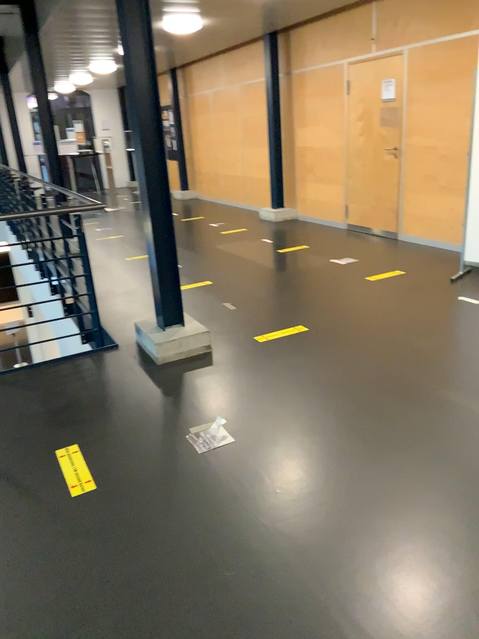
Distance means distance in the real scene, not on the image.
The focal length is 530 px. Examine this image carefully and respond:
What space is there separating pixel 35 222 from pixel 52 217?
112 mm

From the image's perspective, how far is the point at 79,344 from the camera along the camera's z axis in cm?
365

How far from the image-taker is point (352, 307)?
417 cm

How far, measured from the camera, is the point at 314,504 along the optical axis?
6.71 feet

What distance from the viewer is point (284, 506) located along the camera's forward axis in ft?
6.72

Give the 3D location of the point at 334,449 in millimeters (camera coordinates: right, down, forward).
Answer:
(431, 615, 2381)

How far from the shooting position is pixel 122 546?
1.90 meters

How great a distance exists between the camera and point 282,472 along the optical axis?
7.41 feet

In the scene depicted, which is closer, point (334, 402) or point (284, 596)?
point (284, 596)

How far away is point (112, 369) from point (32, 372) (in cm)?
52

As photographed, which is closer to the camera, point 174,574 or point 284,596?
point 284,596

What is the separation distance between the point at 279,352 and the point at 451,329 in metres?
1.21

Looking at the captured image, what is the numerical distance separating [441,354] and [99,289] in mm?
3117

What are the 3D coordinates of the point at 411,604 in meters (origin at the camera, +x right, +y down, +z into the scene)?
(0.52, 0.88, 1.60)

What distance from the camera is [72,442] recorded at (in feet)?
8.45

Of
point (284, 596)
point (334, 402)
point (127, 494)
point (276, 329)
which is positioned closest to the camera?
point (284, 596)

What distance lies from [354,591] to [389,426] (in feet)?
3.25

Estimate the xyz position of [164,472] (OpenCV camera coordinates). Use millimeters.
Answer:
(-322, 695, 2312)

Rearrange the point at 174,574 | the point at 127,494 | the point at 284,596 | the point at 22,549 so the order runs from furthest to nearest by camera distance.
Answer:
the point at 127,494
the point at 22,549
the point at 174,574
the point at 284,596

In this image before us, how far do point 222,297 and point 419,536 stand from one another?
9.90 feet

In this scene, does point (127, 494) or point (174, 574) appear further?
point (127, 494)

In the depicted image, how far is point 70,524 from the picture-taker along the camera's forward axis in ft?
6.66

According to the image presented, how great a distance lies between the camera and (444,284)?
454 cm
